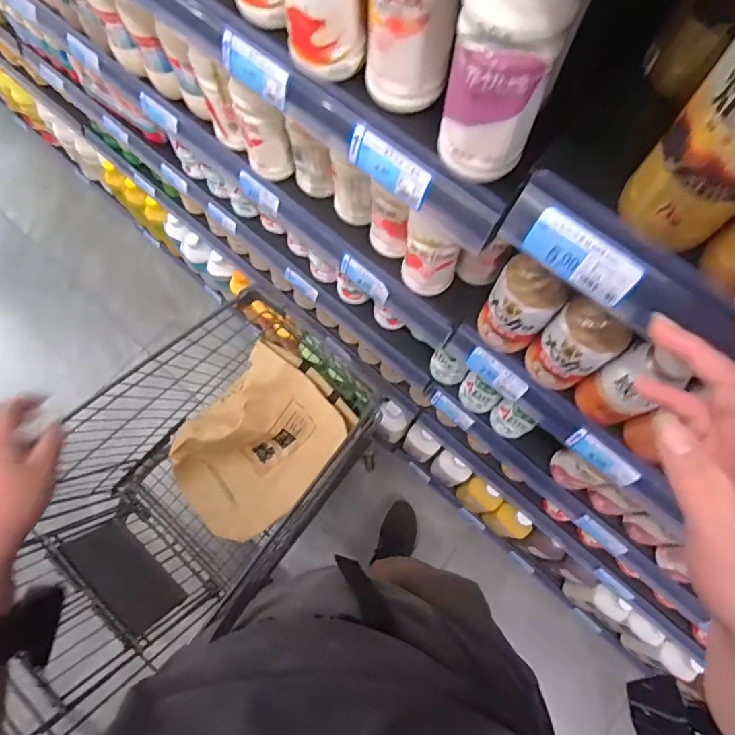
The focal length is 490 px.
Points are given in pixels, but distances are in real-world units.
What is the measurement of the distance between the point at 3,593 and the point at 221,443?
0.671 metres

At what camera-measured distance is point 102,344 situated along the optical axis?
1.637 metres

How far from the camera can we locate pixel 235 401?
3.541 ft

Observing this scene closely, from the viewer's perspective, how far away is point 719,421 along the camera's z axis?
0.270m

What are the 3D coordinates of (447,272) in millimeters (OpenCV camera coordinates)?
(97, -114, 590)

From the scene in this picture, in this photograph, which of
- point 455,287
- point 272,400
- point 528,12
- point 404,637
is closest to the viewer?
point 528,12

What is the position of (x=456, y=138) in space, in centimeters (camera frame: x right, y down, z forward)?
(6.6, -16.9, 36.3)

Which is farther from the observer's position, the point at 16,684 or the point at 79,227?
the point at 79,227

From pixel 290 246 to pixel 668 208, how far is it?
0.715 meters

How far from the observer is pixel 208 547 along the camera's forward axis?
110.3 centimetres

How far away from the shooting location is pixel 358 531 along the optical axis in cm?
161.6

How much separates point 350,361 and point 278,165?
1.875ft

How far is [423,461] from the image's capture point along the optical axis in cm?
136.3

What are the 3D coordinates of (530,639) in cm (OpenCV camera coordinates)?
(47.0, 78.2, 141.7)

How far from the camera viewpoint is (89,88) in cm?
97.0

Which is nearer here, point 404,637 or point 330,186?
point 404,637

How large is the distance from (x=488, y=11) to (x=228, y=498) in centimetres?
106.7

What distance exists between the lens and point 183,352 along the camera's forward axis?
93.2 centimetres

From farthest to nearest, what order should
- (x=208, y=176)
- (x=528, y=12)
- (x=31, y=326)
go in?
(x=31, y=326) > (x=208, y=176) > (x=528, y=12)

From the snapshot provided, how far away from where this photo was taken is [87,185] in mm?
1690

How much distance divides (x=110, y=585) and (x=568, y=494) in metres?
0.834

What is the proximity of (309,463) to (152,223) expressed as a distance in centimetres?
90.7

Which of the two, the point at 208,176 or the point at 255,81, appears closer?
the point at 255,81
